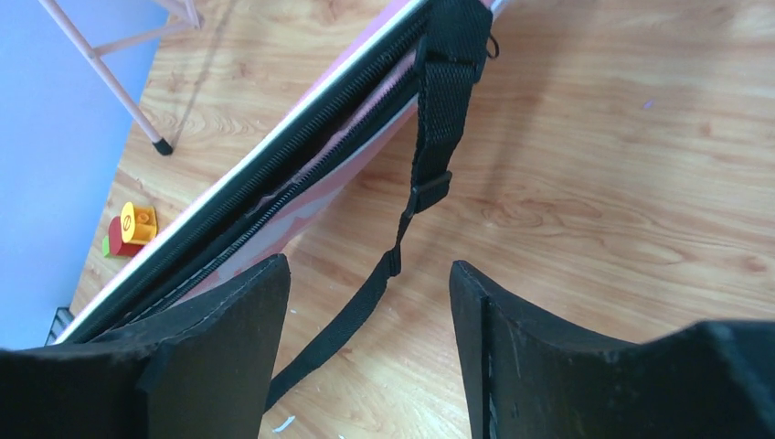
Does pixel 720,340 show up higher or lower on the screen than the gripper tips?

lower

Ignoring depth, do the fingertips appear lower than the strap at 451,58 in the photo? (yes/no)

yes

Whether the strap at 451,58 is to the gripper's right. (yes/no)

yes

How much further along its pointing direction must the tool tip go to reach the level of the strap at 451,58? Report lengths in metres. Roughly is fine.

0.05

